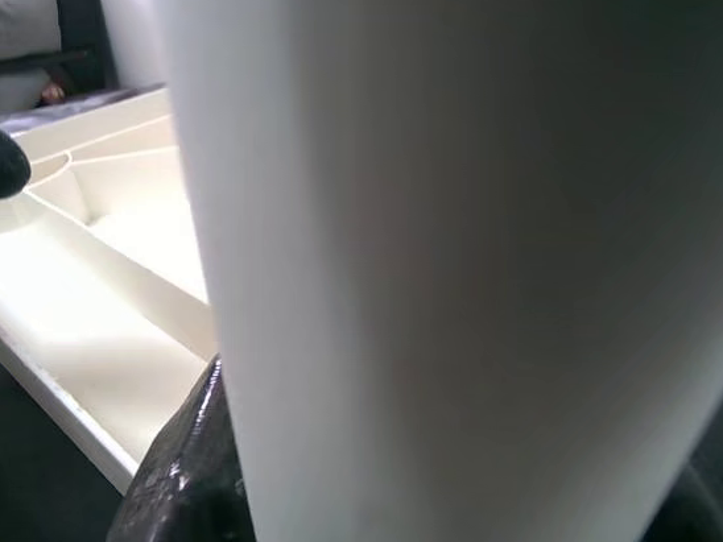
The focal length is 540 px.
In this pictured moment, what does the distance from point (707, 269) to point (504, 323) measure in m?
0.020

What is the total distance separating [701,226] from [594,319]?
1.2cm

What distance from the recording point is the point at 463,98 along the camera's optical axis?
0.144ft

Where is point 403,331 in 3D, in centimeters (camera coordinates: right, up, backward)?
(0.4, -0.6, -5.3)

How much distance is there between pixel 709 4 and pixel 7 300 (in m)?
0.247

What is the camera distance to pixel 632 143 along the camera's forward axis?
0.044 meters

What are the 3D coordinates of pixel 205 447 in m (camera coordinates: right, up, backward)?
(-0.018, -0.021, -0.062)

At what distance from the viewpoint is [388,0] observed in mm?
42

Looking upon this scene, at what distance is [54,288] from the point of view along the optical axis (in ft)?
0.729

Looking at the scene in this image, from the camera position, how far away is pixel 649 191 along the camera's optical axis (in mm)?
46

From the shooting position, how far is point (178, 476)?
2.35 inches

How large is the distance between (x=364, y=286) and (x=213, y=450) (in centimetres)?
2.8

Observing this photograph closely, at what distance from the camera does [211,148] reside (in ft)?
0.185

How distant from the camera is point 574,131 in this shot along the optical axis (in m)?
0.044

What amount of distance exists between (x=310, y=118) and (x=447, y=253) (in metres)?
0.017

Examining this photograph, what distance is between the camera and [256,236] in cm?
5.6

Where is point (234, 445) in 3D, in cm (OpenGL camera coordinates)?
(-1.5, -2.1, -6.3)

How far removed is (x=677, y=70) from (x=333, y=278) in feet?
0.111
